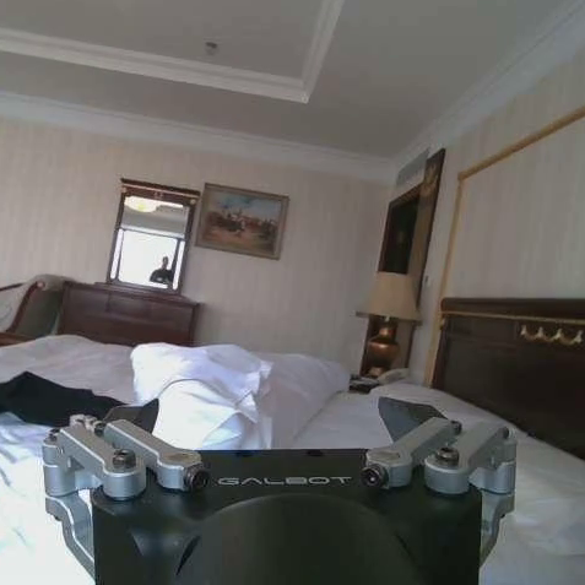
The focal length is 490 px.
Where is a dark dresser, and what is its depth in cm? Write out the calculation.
Position in the image: (109, 314)
Edges: (62, 307), (195, 327)
Span in the image = sqrt((195 - 62)^2 + (327 - 307)^2) = 134 px
Physical span ≈ 111.7 cm
Depth = focal length * physical span / span in the image = 490 * 111.7 / 134 = 408.5 cm
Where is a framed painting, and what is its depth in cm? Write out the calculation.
Position in the image: (243, 222)
Edges: (200, 214), (283, 228)
Span in the image = sqrt((283 - 200)^2 + (228 - 214)^2) = 84 px
Physical span ≈ 77.9 cm
Depth = focal length * physical span / span in the image = 490 * 77.9 / 84 = 454.4 cm
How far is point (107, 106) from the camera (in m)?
4.292
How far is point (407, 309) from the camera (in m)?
3.095
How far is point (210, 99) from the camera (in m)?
3.786
